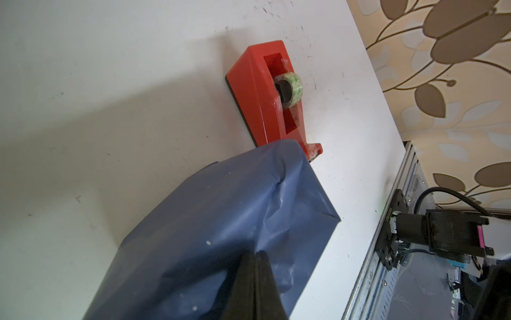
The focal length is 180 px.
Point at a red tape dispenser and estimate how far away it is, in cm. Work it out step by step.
Position in the image: (259, 90)
Endpoints: (244, 120), (301, 94)
Apparent span = √((301 − 244)² + (120 − 94)²) = 63 px
True span ≈ 7.9 cm
Depth = focal length × true span / apparent span = 180 × 7.9 / 63 = 22.6 cm
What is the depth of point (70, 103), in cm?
15.8
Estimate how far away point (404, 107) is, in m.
0.57
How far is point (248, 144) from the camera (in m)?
0.25
